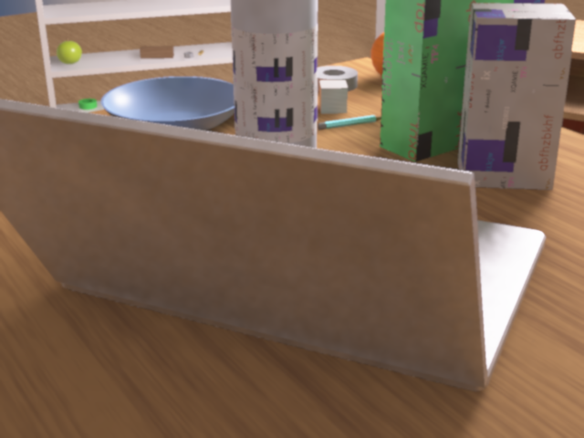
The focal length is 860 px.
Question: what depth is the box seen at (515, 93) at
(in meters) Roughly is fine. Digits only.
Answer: 0.84

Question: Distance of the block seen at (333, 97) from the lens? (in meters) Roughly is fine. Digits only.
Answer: 1.09

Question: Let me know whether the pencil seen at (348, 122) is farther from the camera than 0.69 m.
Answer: Yes.

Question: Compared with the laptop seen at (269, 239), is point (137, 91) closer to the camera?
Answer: No.

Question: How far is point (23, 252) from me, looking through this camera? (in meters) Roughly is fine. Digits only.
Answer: 0.77

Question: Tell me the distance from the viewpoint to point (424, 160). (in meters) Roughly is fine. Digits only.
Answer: 0.96

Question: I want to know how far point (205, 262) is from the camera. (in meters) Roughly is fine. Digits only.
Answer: 0.58

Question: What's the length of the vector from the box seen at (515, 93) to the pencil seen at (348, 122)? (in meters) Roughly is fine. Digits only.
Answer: 0.26

